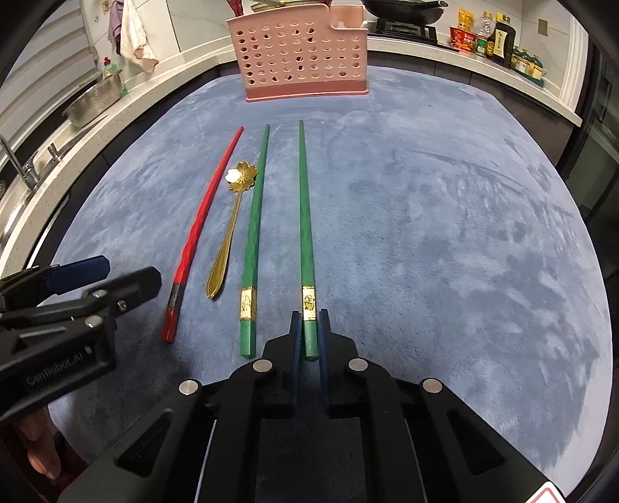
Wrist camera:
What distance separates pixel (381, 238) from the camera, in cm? 15.0
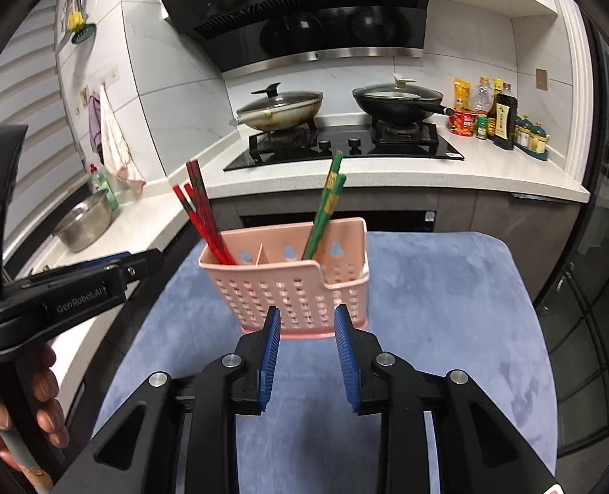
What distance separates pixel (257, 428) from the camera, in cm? 23.5
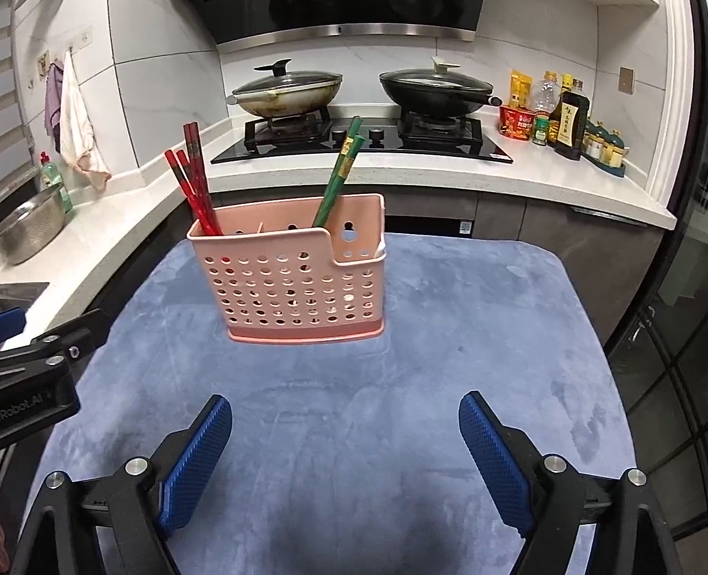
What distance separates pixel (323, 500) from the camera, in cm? 23.0
